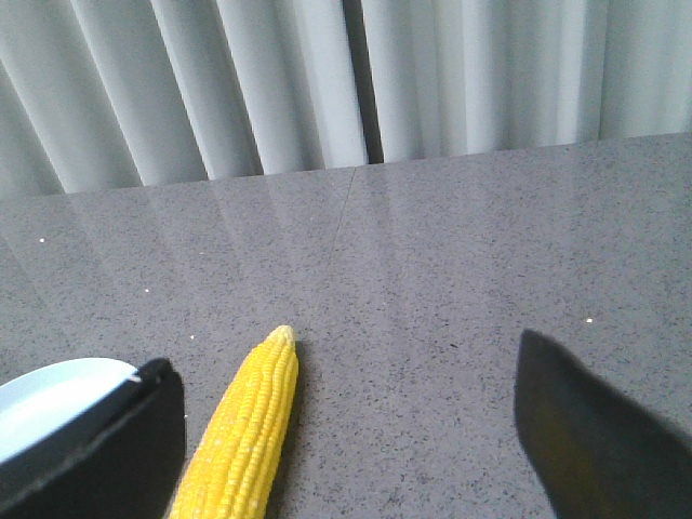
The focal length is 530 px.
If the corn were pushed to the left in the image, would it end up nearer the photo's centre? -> no
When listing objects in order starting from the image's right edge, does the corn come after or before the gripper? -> after
